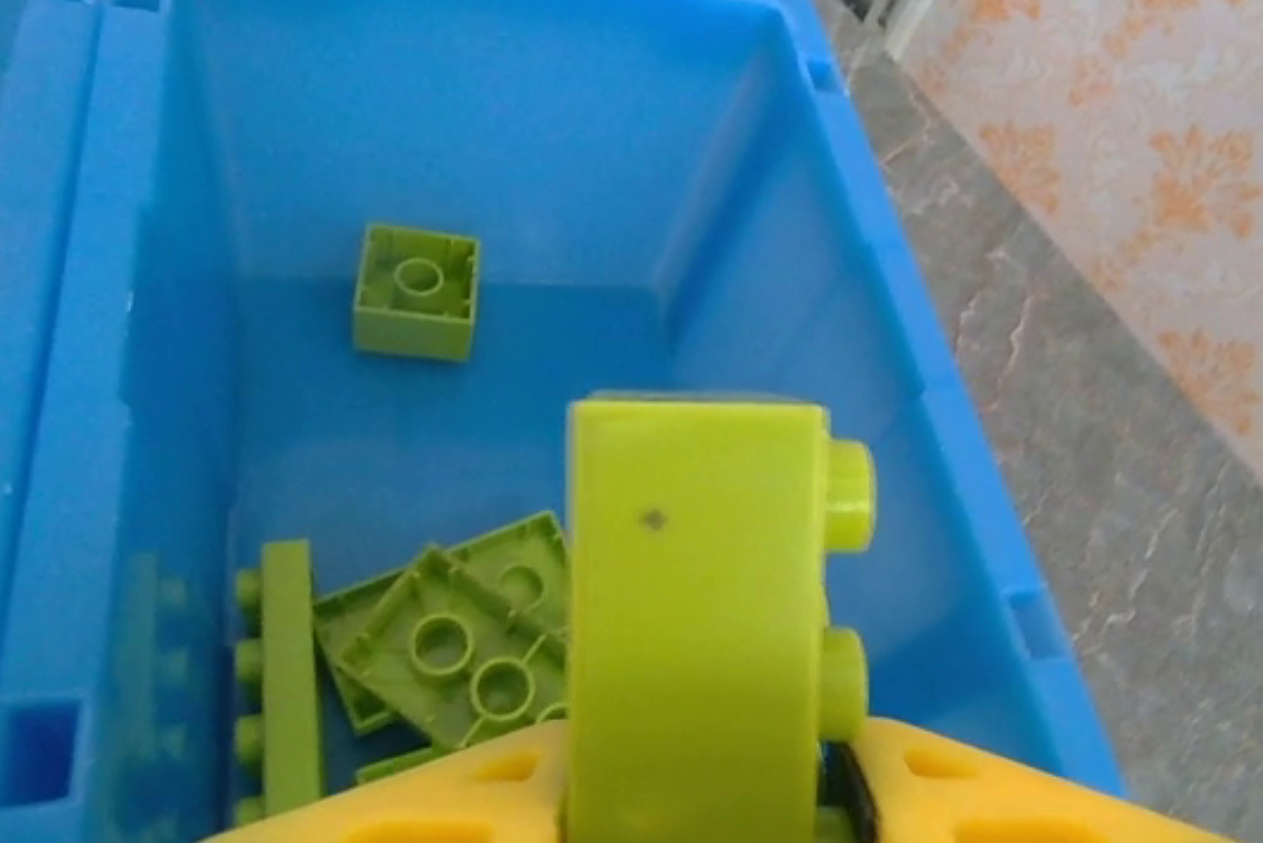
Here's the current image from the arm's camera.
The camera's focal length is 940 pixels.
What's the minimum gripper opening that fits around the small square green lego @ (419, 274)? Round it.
0.03 m.
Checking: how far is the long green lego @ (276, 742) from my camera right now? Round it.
0.18 m.
